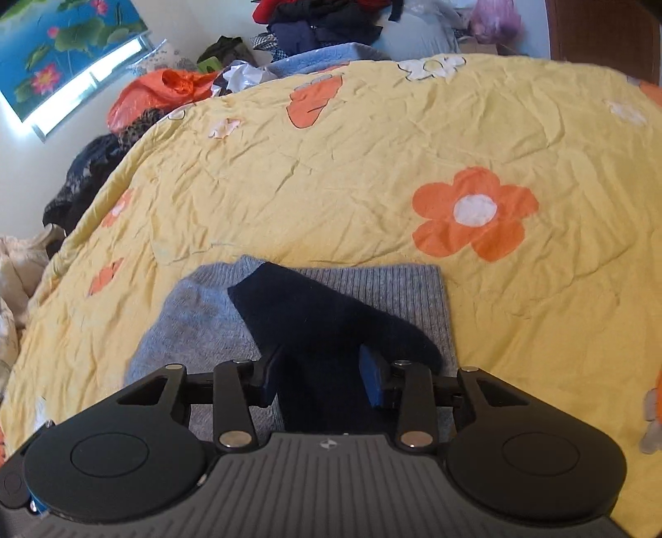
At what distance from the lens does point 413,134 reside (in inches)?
10.89

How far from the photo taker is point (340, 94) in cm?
38.3

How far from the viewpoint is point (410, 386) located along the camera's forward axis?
8.0 cm

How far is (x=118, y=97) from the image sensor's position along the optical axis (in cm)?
74.5

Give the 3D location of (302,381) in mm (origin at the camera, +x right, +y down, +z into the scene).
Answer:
(-11, 45, 126)

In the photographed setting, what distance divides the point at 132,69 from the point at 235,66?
5.257 ft

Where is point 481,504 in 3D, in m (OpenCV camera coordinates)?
(0.027, 0.040, 0.038)

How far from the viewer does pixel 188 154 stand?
0.444m

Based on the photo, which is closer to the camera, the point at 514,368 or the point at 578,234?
the point at 514,368

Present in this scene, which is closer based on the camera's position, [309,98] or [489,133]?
[489,133]

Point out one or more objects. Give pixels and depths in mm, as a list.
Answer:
- quilt (372, 173): 264 mm
- dark navy sleeve (327, 323): 158 mm

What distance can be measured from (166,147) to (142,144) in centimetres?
7.5

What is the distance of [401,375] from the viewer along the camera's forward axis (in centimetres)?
9.2

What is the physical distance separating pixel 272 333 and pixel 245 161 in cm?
27.1

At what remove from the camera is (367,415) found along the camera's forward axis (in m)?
0.106

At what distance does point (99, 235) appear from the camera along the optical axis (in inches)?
17.46

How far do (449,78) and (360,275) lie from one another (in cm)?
32.5

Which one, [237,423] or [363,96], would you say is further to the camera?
[363,96]
